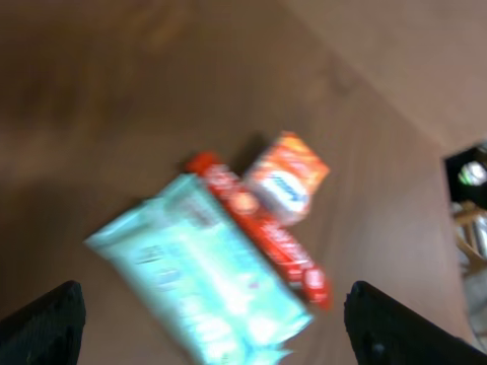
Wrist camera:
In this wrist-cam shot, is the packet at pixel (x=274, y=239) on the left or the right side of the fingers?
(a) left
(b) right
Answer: (b)
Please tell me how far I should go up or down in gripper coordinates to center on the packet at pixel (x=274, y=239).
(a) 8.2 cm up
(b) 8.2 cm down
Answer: (b)
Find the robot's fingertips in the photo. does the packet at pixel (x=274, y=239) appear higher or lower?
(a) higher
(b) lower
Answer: (a)
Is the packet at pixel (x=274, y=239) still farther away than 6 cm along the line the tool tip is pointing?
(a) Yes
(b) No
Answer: (a)
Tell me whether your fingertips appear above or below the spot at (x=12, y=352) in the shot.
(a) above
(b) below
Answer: (a)
